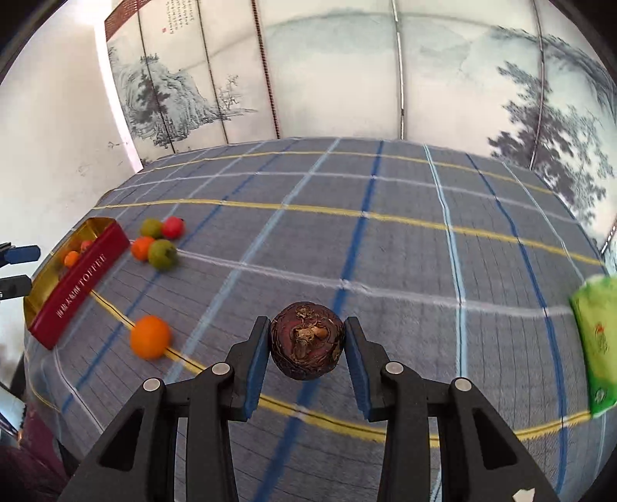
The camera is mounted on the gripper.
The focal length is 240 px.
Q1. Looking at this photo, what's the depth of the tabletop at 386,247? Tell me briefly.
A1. From the viewpoint of this photo, the tabletop at 386,247 is 22.8 centimetres away.

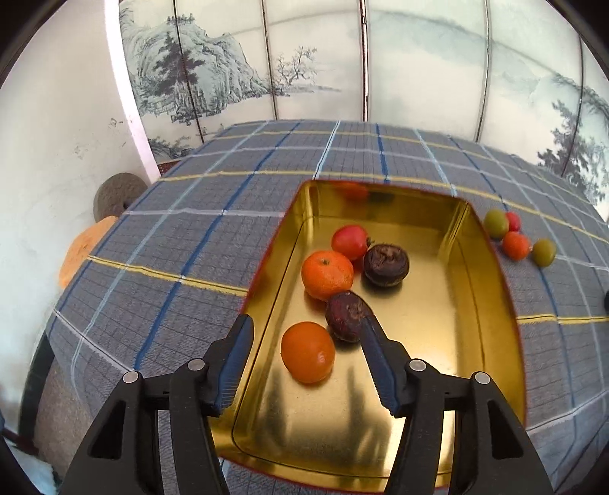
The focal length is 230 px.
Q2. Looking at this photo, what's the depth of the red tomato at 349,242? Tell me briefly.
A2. From the viewpoint of this photo, the red tomato at 349,242 is 19.6 centimetres away.

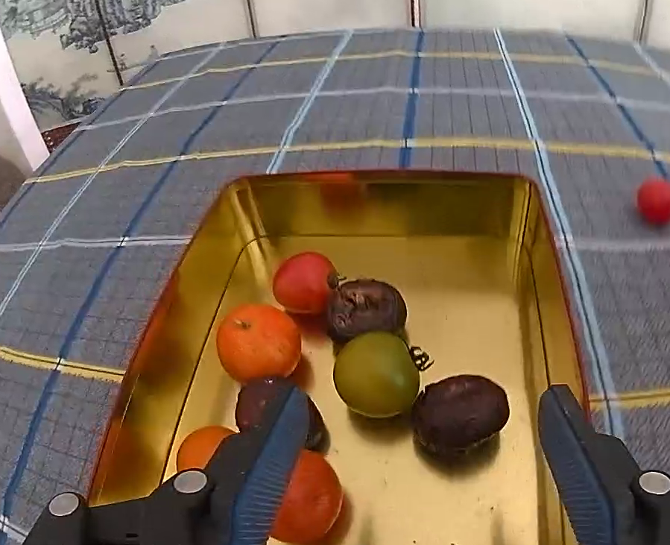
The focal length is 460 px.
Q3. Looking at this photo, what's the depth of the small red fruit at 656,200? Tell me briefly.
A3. From the viewpoint of this photo, the small red fruit at 656,200 is 23.6 centimetres away.

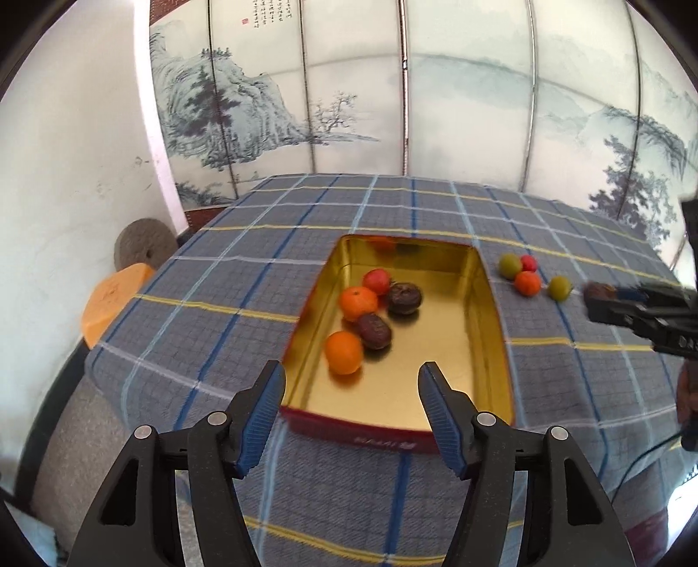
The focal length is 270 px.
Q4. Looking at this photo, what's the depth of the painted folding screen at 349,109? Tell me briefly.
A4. From the viewpoint of this photo, the painted folding screen at 349,109 is 91.8 centimetres away.

